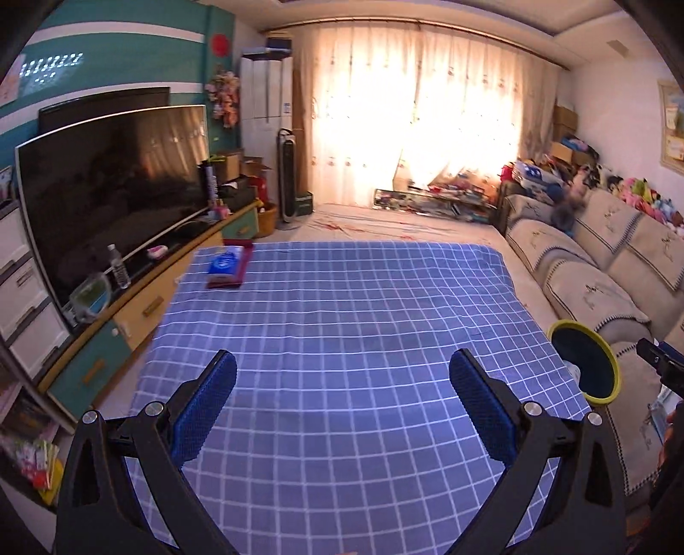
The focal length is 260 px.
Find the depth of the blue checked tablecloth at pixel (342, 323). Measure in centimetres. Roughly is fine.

36

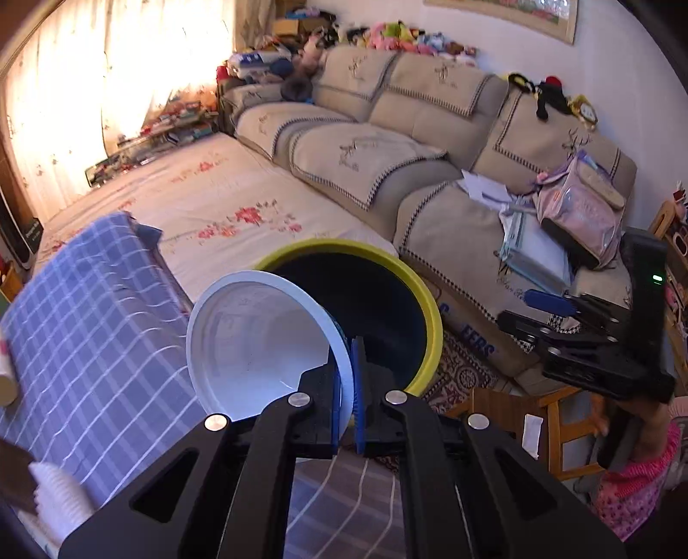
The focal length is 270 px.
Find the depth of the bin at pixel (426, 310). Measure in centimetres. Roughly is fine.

32

